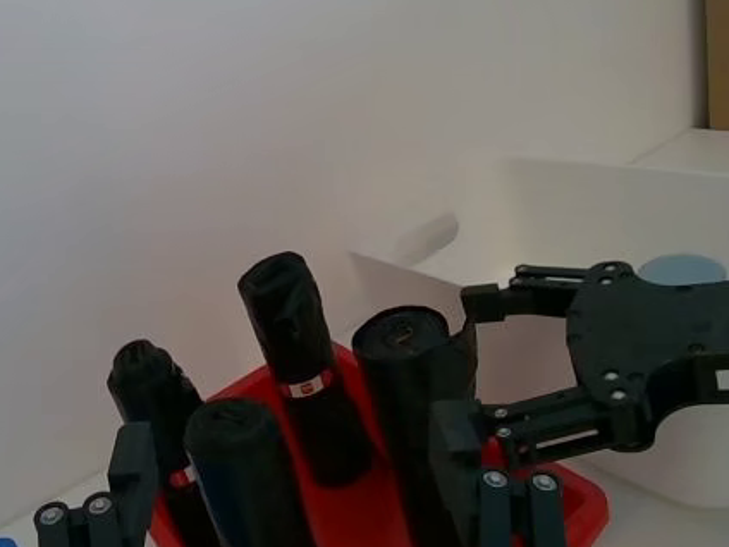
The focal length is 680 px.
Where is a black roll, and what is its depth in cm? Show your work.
Position in the image: (279, 289)
Edge pixels: (276, 382), (334, 360)
Span in the image = √((334 − 276)² + (382 − 360)²) = 62 px
True span ≈ 3.8 cm
Distance = focal length × true span / span in the image = 680 × 3.8 / 62 = 41.7 cm
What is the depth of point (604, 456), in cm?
39.2
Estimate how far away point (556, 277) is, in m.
0.316
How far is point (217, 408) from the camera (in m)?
0.293
